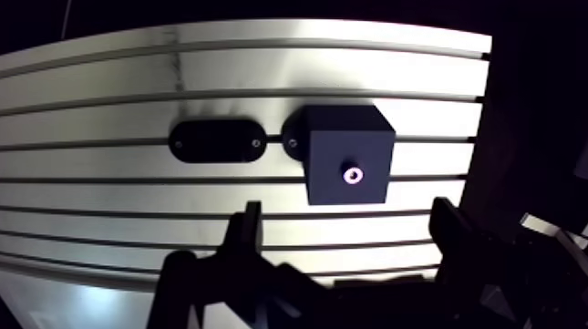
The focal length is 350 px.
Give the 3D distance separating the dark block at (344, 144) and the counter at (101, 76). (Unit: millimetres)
260 mm
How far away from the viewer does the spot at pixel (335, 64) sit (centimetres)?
33.2 cm
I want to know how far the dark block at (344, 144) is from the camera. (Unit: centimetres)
29.6 cm
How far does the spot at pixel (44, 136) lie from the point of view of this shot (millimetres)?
349 mm
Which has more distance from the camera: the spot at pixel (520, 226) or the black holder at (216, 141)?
the spot at pixel (520, 226)
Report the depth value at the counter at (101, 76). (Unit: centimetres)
32.3 cm
